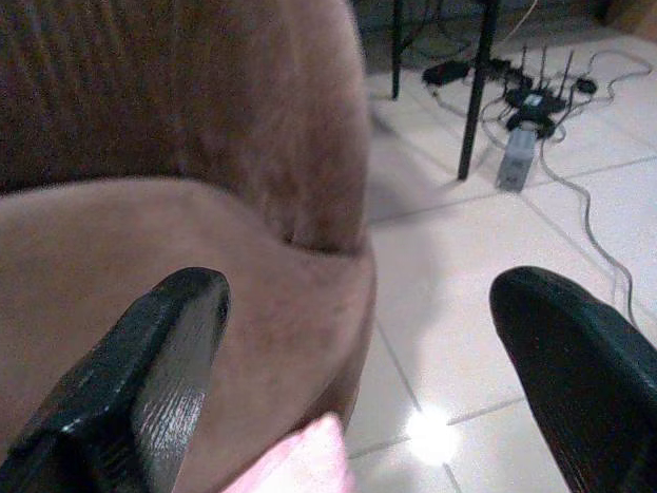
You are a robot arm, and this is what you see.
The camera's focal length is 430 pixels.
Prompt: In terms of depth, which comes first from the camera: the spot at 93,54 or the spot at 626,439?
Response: The spot at 626,439.

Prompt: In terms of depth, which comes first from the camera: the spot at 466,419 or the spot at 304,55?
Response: The spot at 304,55.

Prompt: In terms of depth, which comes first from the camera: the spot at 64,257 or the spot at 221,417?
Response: The spot at 221,417.

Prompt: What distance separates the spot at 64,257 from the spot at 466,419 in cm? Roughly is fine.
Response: 69 cm.

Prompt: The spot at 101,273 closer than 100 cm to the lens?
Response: Yes.

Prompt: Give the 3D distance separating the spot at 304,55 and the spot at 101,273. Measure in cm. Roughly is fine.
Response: 34 cm.

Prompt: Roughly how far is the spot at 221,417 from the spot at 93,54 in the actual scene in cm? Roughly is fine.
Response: 54 cm.

